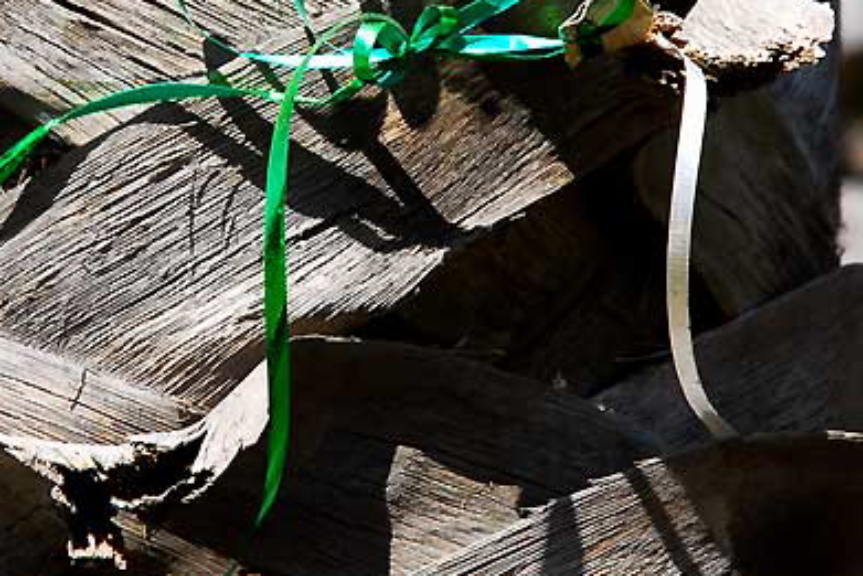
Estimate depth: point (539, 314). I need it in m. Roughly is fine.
~0.95 m

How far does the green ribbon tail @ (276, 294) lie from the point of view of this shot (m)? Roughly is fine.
~0.88 m

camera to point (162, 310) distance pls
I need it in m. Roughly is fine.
~0.91 m

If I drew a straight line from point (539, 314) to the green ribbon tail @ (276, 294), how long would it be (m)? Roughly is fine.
~0.11 m

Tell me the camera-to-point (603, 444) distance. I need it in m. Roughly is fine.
~0.92 m

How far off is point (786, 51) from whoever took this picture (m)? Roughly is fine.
~0.89 m

